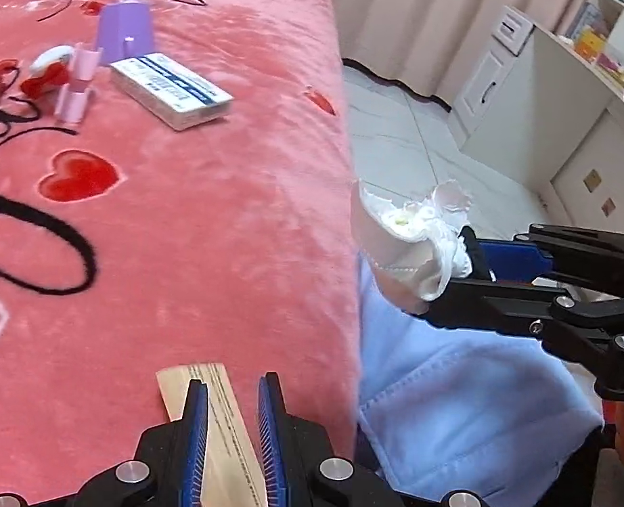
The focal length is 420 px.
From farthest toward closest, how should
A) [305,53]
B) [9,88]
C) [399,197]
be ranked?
[399,197]
[305,53]
[9,88]

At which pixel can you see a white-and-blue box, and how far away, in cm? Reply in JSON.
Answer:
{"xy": [172, 91], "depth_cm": 31.3}

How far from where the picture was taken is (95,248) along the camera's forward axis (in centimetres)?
21.5

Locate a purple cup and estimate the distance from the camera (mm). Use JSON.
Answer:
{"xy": [128, 30], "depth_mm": 357}

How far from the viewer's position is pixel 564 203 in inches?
69.62

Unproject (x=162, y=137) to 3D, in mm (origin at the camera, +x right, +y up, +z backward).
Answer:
(-113, 93, -301)

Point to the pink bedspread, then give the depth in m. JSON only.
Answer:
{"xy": [98, 250], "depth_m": 0.215}

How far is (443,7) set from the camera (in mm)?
1672

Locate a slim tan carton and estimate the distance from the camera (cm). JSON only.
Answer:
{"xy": [227, 480], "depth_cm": 16.8}

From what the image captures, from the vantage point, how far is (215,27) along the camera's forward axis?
0.506m

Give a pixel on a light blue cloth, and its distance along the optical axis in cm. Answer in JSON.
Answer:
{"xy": [457, 405], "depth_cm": 24.0}

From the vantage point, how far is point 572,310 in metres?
0.118

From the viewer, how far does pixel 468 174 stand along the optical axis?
169.4 centimetres

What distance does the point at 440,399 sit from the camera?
246 mm

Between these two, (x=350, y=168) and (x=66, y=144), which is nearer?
(x=66, y=144)

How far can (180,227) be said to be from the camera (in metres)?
0.248

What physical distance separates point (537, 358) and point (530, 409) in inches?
1.38

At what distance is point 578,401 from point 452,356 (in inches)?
3.90

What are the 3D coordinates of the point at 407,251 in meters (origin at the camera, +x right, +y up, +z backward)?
(0.029, 0.001, -0.124)

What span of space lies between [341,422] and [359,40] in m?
1.995

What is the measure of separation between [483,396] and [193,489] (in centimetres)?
21.6

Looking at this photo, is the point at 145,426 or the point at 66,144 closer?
the point at 145,426
